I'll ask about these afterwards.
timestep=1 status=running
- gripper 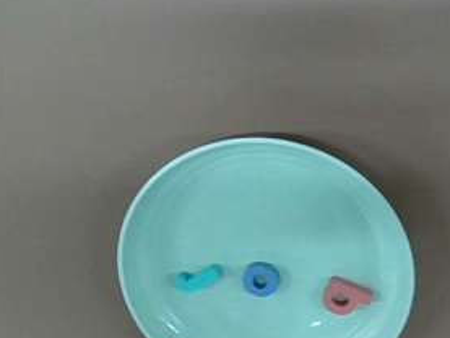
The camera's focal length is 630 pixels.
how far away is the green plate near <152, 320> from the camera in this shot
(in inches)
Approx. 17.6 inches
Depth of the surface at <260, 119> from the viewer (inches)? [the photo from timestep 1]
Approx. 15.9 inches
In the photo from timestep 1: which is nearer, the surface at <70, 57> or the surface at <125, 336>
The surface at <70, 57>
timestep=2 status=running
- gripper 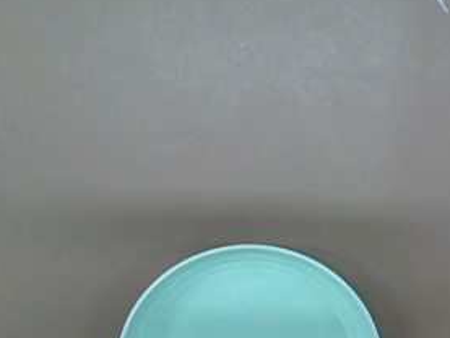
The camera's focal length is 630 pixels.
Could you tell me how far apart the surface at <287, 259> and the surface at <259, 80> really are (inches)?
Approx. 5.2 inches
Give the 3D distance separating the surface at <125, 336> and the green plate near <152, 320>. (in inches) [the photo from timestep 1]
Approx. 1.9 inches
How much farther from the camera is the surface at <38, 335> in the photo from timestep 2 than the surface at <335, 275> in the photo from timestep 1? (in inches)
2.7 inches
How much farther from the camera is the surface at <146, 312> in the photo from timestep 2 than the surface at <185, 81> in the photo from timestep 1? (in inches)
2.5 inches
